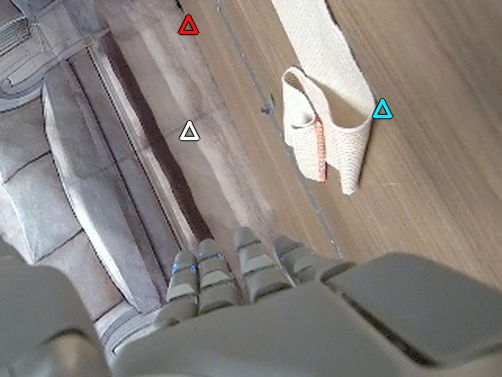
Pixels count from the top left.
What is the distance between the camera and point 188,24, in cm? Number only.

82.0

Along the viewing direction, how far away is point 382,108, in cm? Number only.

25.3

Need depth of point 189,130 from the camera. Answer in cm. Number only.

75.4

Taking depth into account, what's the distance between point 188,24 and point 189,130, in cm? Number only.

23.9

